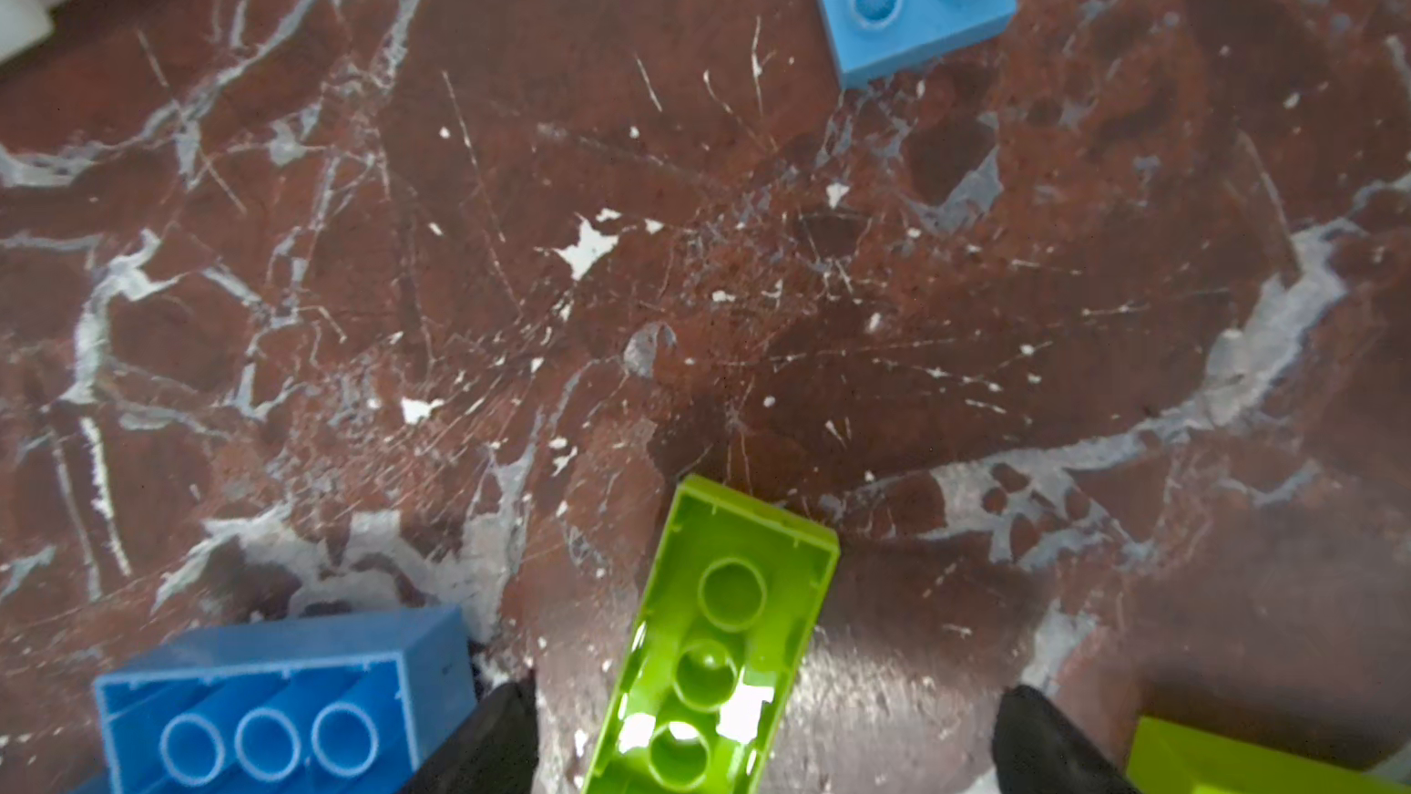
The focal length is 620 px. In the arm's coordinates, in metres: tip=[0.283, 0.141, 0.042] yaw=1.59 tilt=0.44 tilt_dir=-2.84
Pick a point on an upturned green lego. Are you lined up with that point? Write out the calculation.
Upturned green lego: at (710, 671)
Where the gripper would land: (765, 639)
Offset right in the picture ≈ -0.011 m
Offset up in the picture ≈ -0.008 m
Picture right, in the arm's axes = (cos(yaw), sin(yaw)) = (cos(1.59), sin(1.59)) = (-0.019, 1.000)
Picture up, in the arm's axes = (-sin(yaw), cos(yaw)) = (-1.000, -0.019)
Move = offset right * picture right + offset up * picture up = -0.011 * (-0.019, 1.000) + (-0.008) * (-1.000, -0.019) = (0.008, -0.011) m
New position = tip + move = (0.283, 0.141) + (0.008, -0.011) = (0.291, 0.130) m
Length of the move = sqrt(0.008^2 + (-0.011)^2) = 0.014 m
Lined up (within 0.02 m)? 0.014 < 0.02, so yes
